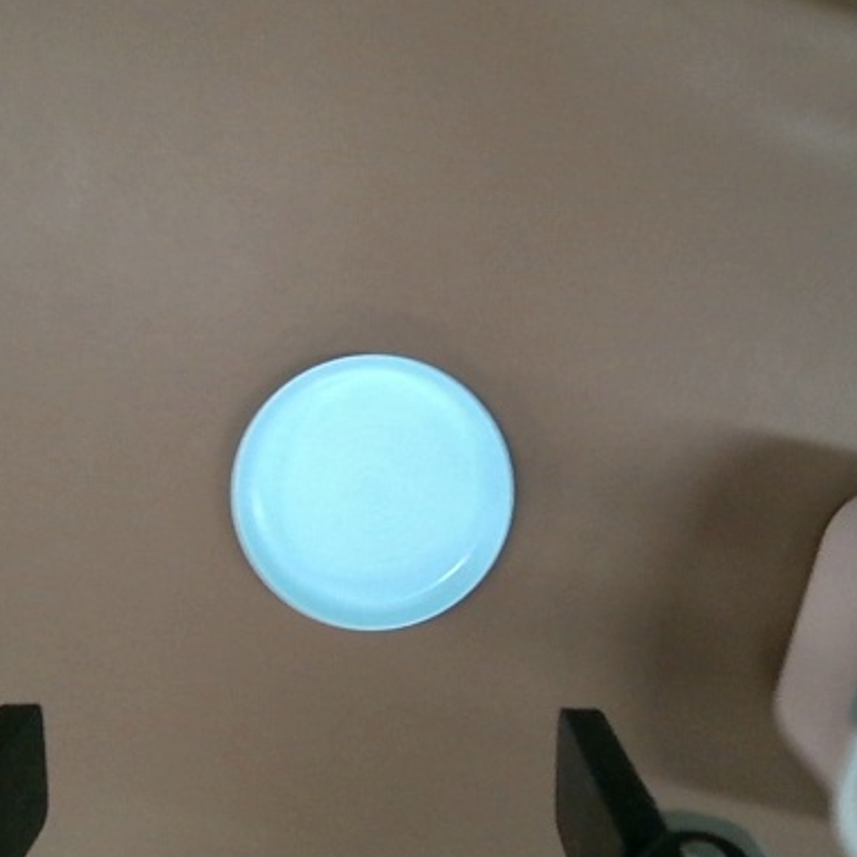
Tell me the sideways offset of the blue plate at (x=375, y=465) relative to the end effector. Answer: right by 2.4 cm
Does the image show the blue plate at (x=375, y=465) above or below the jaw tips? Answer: above
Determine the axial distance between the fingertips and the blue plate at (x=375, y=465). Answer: 42.8 cm
